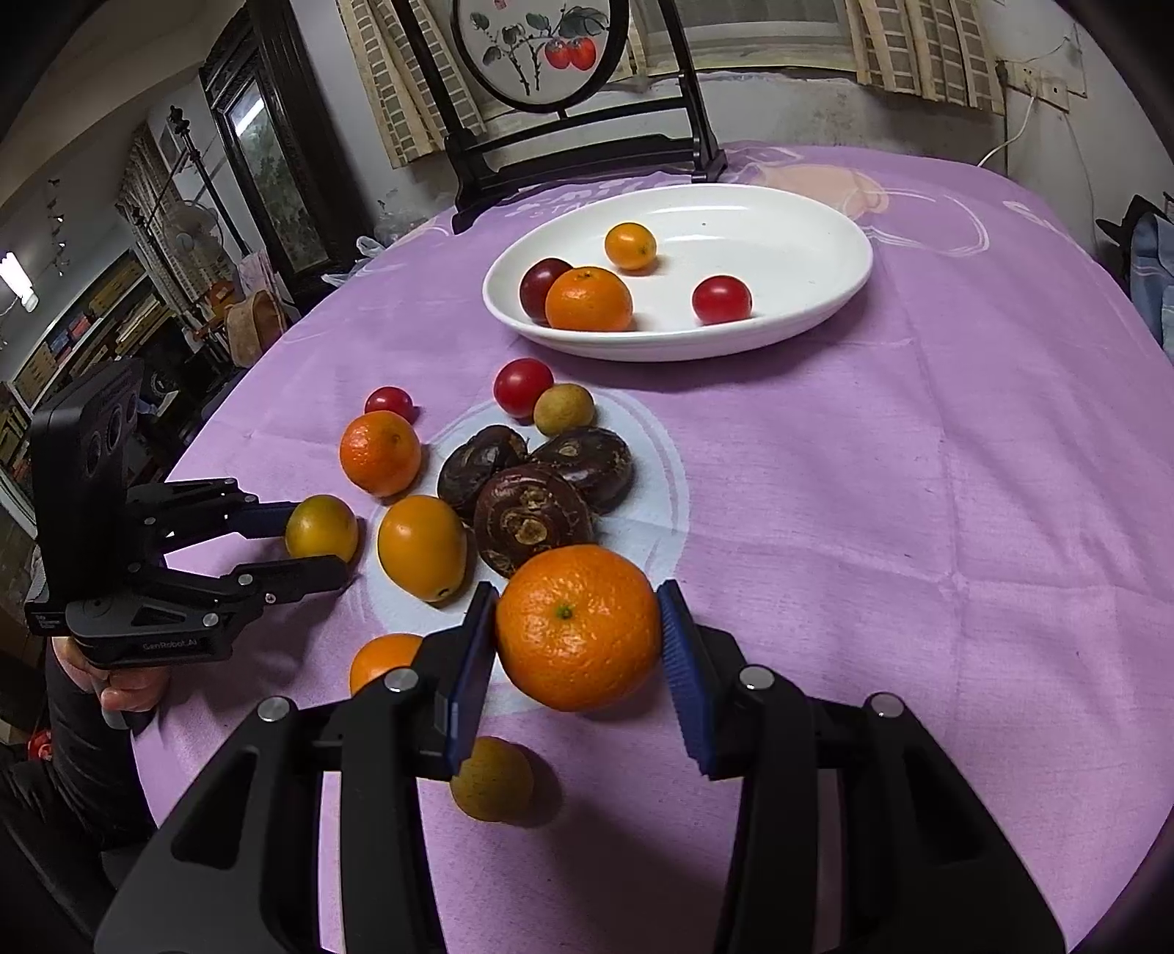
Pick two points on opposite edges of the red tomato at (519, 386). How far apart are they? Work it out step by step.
Actual size ≈ 2.9 cm
Edge pixels: (505, 409), (538, 360)
Size in the image = √((538 - 505)² + (409 - 360)²) = 59 px
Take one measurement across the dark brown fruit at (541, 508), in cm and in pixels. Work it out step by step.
Actual size ≈ 3.9 cm
Edge pixels: (474, 537), (578, 493)
Size in the image = √((578 - 474)² + (537 - 493)²) = 113 px
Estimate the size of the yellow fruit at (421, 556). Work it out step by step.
Actual size ≈ 3.9 cm
Edge pixels: (421, 495), (421, 599)
Size in the image = 599 - 495 = 104 px
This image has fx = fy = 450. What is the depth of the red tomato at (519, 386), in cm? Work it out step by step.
Depth = focal length · actual size / size in the image = 450 · 2.9 / 59 = 22.1 cm
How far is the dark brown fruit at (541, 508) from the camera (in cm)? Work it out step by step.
Depth = focal length · actual size / size in the image = 450 · 3.9 / 113 = 15.5 cm
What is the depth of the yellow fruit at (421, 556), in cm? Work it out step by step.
Depth = focal length · actual size / size in the image = 450 · 3.9 / 104 = 16.9 cm
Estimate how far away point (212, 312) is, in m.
1.978
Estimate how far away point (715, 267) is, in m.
0.273
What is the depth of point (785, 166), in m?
0.378
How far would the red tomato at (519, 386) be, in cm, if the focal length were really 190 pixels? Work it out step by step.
Depth = focal length · actual size / size in the image = 190 · 2.9 / 59 = 9.3 cm
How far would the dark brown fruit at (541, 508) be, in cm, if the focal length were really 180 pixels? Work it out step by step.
Depth = focal length · actual size / size in the image = 180 · 3.9 / 113 = 6.2 cm
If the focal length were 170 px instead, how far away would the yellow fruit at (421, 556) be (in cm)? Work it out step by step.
Depth = focal length · actual size / size in the image = 170 · 3.9 / 104 = 6.4 cm
